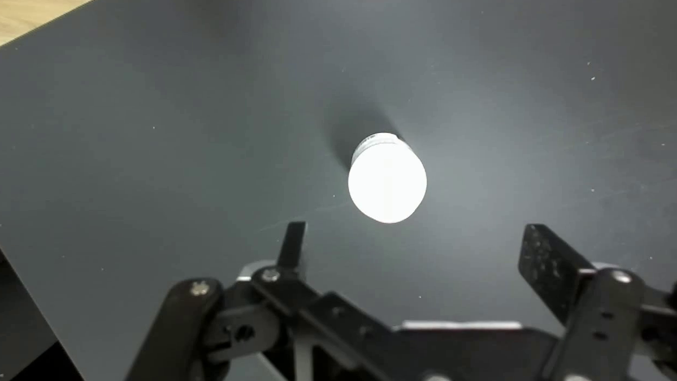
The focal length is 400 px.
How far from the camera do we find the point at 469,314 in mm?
392

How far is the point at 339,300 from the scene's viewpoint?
0.317 feet

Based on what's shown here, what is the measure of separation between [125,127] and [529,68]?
0.36 m

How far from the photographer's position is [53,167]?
382 millimetres

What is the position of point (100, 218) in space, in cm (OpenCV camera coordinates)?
(-23.3, 2.7, 39.2)

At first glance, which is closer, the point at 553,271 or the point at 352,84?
the point at 553,271

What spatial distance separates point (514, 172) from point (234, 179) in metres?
0.26

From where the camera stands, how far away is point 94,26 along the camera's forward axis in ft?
1.13

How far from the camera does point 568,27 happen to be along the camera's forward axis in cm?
32.2

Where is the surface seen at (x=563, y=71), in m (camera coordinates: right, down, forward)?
(0.189, -0.100, 0.331)

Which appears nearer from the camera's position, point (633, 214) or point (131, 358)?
point (633, 214)

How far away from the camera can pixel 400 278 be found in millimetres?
388

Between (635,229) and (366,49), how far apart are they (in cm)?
29.3

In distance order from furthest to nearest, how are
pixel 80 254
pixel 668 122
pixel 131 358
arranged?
pixel 131 358 → pixel 80 254 → pixel 668 122

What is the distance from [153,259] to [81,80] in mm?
178

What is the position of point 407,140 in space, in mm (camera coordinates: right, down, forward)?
(62, -44, 354)

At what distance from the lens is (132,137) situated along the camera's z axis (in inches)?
14.52

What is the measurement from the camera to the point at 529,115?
342mm

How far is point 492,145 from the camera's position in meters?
0.35

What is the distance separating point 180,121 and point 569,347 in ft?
1.16

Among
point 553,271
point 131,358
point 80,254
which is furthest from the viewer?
point 131,358

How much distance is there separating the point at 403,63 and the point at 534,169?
15.0cm
